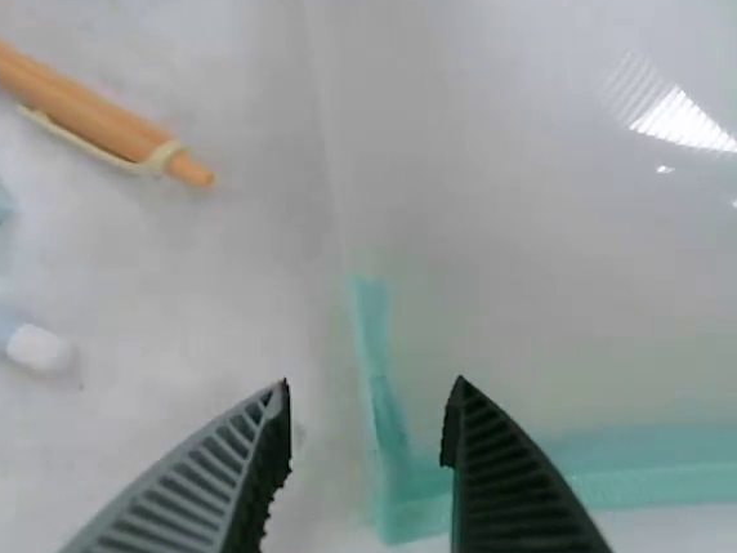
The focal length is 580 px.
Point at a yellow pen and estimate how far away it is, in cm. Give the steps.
Pixel: (56, 97)
Opposite edges: (41, 124), (68, 77)
Size in the image = √((68 − 41)² + (124 − 77)²) = 54 px
Actual size ≈ 1.5 cm
Distance from the camera = focal length × actual size / size in the image = 580 × 1.5 / 54 = 16.1 cm
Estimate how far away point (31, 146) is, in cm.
17.2
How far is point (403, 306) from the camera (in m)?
0.158
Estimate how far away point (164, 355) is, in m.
0.165
